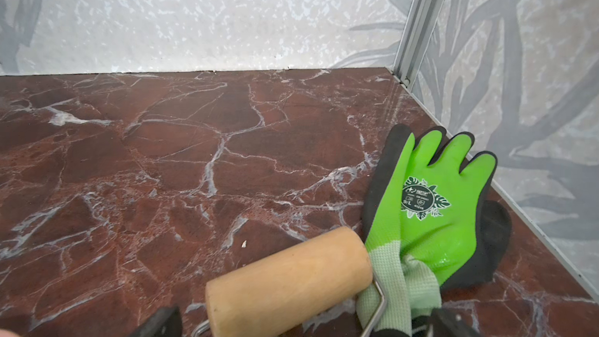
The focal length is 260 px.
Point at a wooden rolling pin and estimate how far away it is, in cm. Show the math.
Position in the image: (262, 298)
Edge pixels: (209, 325), (364, 248)
Apparent size = √((364 − 209)² + (325 − 248)²) = 173 px
Physical size ≈ 9.4 cm
Depth = focal length × physical size / apparent size = 260 × 9.4 / 173 = 14.1 cm
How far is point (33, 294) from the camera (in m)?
0.167
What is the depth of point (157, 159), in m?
0.257
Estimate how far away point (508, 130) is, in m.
0.315
